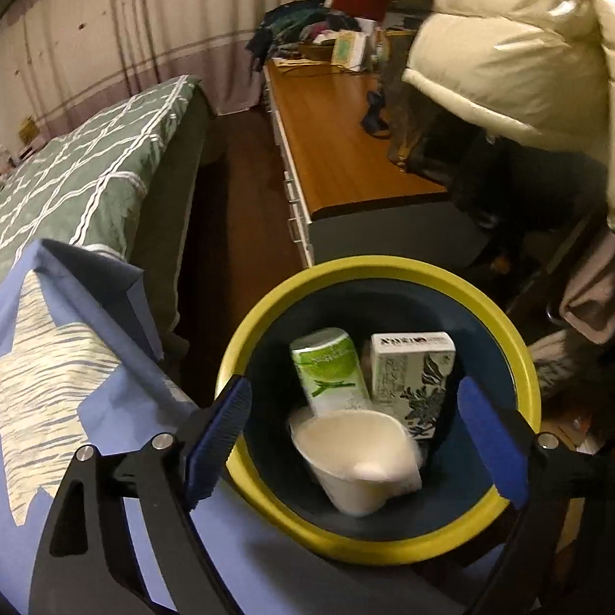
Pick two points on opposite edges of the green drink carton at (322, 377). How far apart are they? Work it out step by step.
Physical size ≈ 5.1 cm
Opposite edges: (301, 385), (359, 364)
Size in the image = √((359 - 301)² + (385 - 364)²) = 62 px
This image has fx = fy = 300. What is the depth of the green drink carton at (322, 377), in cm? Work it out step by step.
Depth = focal length · physical size / size in the image = 300 · 5.1 / 62 = 24.7 cm
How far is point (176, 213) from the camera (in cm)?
91.5
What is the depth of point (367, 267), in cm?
25.0
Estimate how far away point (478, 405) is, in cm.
9.5
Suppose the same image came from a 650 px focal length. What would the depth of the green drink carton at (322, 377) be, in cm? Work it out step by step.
Depth = focal length · physical size / size in the image = 650 · 5.1 / 62 = 53.5 cm
